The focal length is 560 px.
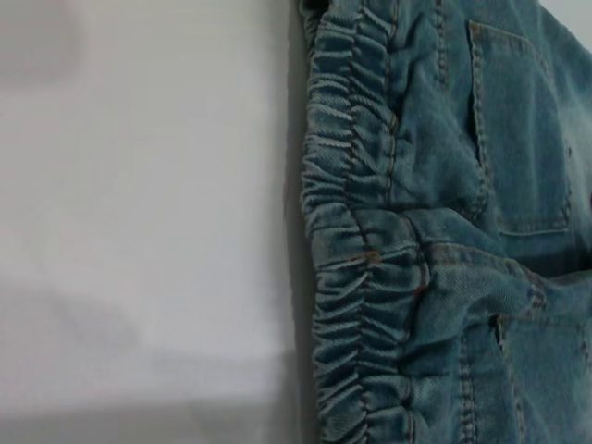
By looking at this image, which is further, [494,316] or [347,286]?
[494,316]

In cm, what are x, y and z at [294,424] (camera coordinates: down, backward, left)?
(6.8, -19.4, -0.1)

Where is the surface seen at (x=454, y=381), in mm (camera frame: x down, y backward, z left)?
(66, -238, -68)

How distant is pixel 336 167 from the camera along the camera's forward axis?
0.201 metres

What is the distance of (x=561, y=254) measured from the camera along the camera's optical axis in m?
0.324

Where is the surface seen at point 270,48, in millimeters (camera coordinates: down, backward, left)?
(-65, -207, 7)

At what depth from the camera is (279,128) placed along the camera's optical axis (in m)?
0.205

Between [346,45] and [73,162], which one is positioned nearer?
[73,162]

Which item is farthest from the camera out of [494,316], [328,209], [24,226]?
[494,316]

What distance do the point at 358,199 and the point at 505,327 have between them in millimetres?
119

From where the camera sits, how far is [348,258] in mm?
191

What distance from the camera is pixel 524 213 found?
0.299 m

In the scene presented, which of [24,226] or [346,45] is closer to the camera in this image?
[24,226]

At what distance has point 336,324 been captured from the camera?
188mm

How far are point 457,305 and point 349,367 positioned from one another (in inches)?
1.93

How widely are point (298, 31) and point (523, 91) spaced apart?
0.479ft

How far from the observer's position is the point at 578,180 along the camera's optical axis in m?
0.352

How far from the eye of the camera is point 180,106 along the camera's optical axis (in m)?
0.178

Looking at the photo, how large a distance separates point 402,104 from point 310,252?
0.071 meters

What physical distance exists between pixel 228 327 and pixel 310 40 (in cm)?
11.1

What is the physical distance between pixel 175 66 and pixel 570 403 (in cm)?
27.5

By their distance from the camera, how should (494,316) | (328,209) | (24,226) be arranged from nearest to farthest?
(24,226) → (328,209) → (494,316)

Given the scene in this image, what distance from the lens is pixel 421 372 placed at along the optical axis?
216 mm
